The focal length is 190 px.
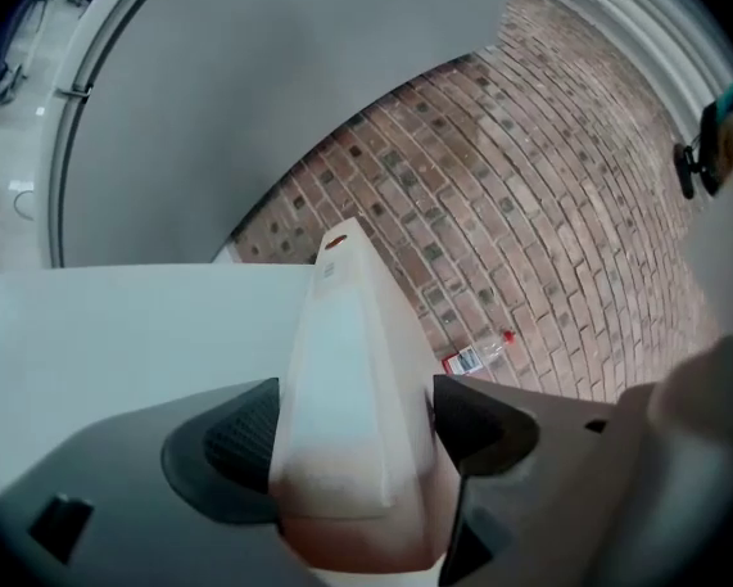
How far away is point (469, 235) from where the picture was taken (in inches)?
18.08

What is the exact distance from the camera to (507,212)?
42.3cm

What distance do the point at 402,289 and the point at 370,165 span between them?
1.201ft

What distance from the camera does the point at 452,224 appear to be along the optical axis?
1.525ft

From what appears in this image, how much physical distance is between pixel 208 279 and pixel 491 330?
0.593 meters

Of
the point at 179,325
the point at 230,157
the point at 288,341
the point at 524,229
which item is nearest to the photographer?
the point at 179,325

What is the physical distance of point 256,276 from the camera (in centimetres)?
15.5

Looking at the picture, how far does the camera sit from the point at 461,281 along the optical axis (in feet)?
1.582

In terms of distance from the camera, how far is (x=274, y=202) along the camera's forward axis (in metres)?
0.574

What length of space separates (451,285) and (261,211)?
0.657 meters

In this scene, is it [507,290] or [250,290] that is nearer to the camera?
[250,290]

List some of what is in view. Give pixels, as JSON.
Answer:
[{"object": "board", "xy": [356, 344]}]

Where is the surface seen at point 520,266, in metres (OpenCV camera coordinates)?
(0.407, -0.068, 0.436)

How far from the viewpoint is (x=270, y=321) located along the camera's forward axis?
147mm

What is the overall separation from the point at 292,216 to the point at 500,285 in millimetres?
642

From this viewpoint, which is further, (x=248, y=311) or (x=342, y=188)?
(x=342, y=188)

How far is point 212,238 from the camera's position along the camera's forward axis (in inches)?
20.06

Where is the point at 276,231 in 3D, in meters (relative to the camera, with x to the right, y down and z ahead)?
(-0.299, -0.205, 0.587)
